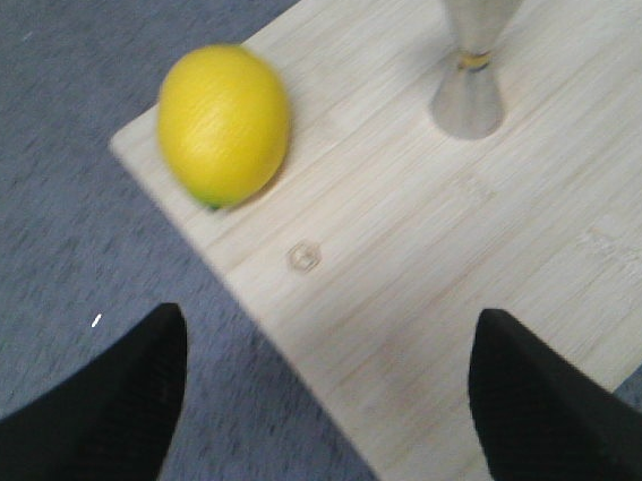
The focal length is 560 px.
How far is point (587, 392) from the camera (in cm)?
8.4
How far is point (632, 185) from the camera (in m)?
0.284
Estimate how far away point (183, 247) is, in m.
0.318
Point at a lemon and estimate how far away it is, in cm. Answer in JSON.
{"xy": [222, 99], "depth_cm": 25.8}
